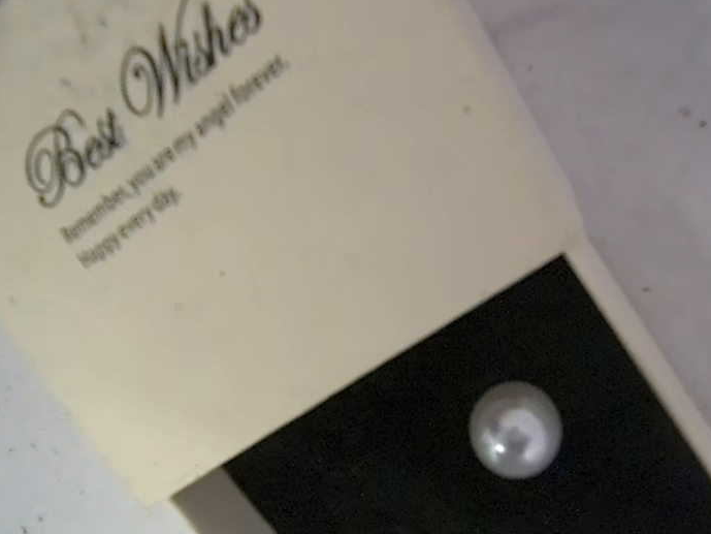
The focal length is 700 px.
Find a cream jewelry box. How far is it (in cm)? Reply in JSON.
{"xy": [211, 96], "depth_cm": 8.7}
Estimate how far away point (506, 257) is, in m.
0.088
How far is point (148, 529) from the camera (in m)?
0.162
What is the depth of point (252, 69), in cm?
8.5
